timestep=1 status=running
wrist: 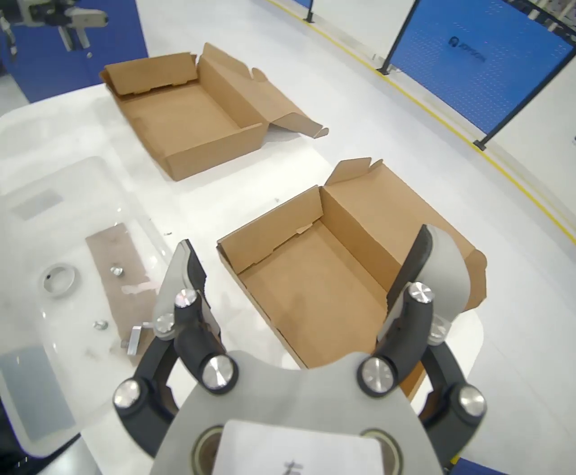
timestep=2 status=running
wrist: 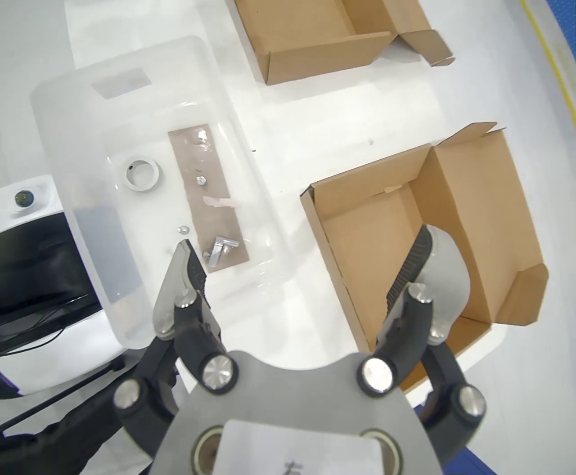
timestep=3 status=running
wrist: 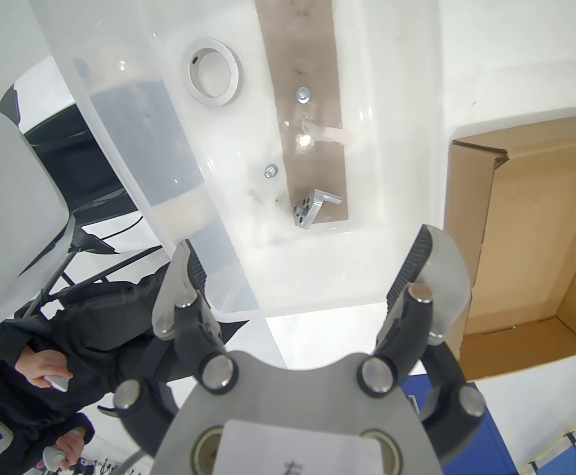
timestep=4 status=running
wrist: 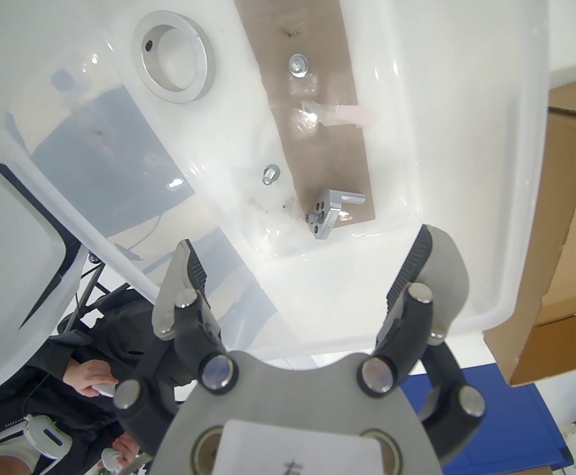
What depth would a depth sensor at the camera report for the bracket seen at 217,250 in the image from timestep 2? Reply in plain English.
The distance from the camera to the bracket seen at 217,250 in the image from timestep 2 is 31.7 cm.
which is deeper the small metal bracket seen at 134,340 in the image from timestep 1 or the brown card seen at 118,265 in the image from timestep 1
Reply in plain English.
Between the small metal bracket seen at 134,340 in the image from timestep 1 and the brown card seen at 118,265 in the image from timestep 1, the object deeper in the scene is the brown card.
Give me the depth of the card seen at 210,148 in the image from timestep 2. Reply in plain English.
From the lens, the card seen at 210,148 in the image from timestep 2 is about 32.0 cm away.
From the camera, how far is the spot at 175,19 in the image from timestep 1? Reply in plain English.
The estimated depth of the spot at 175,19 in the image from timestep 1 from the camera is 219.9 cm.
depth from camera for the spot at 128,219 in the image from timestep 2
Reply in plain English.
The distance between the lens and the spot at 128,219 in the image from timestep 2 is 28.8 cm.
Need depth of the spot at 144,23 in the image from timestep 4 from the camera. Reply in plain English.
The distance between the lens and the spot at 144,23 in the image from timestep 4 is 11.6 cm.
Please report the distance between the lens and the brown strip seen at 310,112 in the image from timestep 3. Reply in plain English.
The z-distance from the camera to the brown strip seen at 310,112 in the image from timestep 3 is 19.8 cm.
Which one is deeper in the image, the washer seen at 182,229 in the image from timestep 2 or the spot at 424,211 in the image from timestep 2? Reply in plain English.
Comparing how far the spot at 424,211 in the image from timestep 2 and the washer seen at 182,229 in the image from timestep 2 are from the camera, the farther is the spot at 424,211 in the image from timestep 2.
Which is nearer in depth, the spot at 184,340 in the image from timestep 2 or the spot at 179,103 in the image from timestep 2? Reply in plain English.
For the spot at 184,340 in the image from timestep 2 versus the spot at 179,103 in the image from timestep 2, closer to the camera is the spot at 184,340 in the image from timestep 2.
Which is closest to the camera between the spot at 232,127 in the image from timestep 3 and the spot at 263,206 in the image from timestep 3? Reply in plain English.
Checking the spot at 232,127 in the image from timestep 3 against the spot at 263,206 in the image from timestep 3, the one with less depth is the spot at 232,127 in the image from timestep 3.
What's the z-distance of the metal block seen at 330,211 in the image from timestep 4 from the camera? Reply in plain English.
From the look of it, the metal block seen at 330,211 in the image from timestep 4 is 17.0 cm from the camera.
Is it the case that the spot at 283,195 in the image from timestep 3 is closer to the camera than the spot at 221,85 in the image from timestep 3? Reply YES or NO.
NO
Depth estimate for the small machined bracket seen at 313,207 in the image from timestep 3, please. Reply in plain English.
The distance from the camera to the small machined bracket seen at 313,207 in the image from timestep 3 is 21.9 cm.
